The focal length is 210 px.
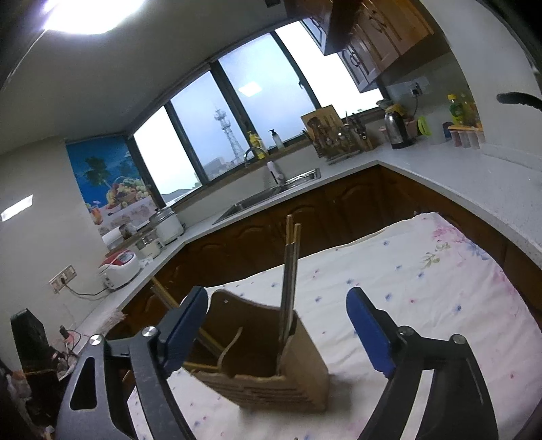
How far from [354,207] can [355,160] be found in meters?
0.325

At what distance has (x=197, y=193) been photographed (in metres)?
1.952

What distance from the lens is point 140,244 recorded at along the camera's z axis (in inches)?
54.99

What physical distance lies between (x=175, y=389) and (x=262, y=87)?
2078 millimetres

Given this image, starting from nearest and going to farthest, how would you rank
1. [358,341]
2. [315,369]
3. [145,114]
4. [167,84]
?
[315,369] < [358,341] < [167,84] < [145,114]

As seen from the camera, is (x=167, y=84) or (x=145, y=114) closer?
(x=167, y=84)

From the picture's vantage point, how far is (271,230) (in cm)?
131.2

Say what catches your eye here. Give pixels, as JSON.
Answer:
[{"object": "holder", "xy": [271, 365]}]

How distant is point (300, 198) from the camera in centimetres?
120.2

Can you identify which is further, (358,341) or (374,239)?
(374,239)

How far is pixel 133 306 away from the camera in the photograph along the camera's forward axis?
2.969 ft

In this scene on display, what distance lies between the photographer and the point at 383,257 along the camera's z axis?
0.399 metres

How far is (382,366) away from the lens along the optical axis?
6.7 centimetres

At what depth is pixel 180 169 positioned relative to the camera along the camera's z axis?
6.591 feet

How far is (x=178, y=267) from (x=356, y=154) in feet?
4.952

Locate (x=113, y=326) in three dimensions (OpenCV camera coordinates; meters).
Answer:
(-0.804, 0.473, 0.730)

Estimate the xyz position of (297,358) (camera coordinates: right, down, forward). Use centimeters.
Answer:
(2.1, 11.9, 17.0)

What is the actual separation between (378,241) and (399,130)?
3.014 ft
